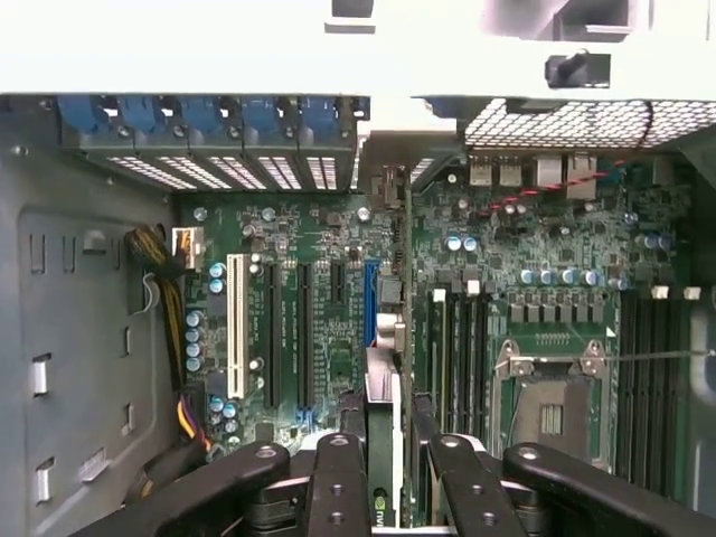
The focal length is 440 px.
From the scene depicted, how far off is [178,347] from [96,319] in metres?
0.08

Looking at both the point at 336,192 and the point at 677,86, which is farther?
the point at 336,192

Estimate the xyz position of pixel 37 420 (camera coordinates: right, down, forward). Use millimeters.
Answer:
(-112, 51, 152)

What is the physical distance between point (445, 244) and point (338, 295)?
7.4cm

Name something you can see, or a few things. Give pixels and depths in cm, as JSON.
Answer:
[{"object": "gpu", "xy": [383, 386], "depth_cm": 13.7}]

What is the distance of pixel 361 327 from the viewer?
27.4 cm

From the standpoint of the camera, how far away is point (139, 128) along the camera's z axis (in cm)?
15.4

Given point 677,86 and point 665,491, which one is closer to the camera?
point 677,86

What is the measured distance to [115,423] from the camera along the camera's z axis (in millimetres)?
206

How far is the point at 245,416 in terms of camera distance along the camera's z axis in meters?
0.27

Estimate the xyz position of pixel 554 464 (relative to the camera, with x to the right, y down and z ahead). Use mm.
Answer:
(43, 41, 95)

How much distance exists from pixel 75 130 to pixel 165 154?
31 mm

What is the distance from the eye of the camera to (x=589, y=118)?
0.19 m

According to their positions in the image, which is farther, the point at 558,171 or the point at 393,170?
the point at 558,171

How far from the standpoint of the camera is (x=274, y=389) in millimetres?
267

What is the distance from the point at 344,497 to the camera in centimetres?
8.0

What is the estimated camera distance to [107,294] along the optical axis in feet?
0.65

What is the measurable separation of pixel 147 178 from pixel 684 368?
0.34 m
